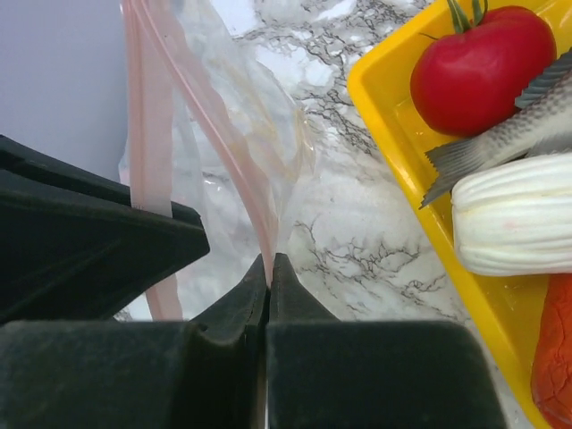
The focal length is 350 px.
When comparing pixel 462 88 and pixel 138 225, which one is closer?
pixel 138 225

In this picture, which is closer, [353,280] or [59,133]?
[353,280]

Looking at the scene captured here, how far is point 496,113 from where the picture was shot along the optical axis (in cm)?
19.3

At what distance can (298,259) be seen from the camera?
0.320m

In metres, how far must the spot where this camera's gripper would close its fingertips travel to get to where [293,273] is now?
0.033

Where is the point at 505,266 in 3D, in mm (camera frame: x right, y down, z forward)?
(98, 23, 158)

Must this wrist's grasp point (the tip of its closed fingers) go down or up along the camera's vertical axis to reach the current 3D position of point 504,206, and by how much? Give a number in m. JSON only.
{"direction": "up", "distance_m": 0.024}

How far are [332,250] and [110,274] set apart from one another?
0.679 ft

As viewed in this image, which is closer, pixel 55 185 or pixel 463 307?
pixel 55 185

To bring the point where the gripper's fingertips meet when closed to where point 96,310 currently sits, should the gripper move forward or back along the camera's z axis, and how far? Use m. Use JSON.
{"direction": "back", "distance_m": 0.024}

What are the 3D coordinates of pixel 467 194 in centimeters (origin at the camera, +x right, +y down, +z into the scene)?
(8.5, -1.0, 16.4)

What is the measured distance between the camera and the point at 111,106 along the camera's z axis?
1.605ft

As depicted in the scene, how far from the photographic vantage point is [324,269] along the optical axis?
0.305 meters

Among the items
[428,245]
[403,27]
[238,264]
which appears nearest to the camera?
[403,27]

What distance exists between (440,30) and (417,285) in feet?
0.576

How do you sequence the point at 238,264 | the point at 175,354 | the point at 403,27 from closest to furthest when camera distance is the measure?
1. the point at 175,354
2. the point at 403,27
3. the point at 238,264

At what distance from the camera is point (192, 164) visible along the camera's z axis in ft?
1.328

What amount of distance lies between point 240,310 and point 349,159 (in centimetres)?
24.0

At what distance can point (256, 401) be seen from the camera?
67 millimetres

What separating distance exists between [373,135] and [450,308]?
134mm

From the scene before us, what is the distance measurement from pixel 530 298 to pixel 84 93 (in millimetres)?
529

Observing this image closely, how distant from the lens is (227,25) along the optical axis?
0.413 meters

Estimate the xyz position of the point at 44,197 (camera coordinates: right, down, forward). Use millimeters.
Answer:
(-69, -5, 98)

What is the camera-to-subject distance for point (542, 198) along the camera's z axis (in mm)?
149

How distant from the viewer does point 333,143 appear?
31.6 centimetres

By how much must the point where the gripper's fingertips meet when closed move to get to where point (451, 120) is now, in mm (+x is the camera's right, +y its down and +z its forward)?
(102, -76, 56)

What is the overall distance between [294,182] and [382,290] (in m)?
0.127
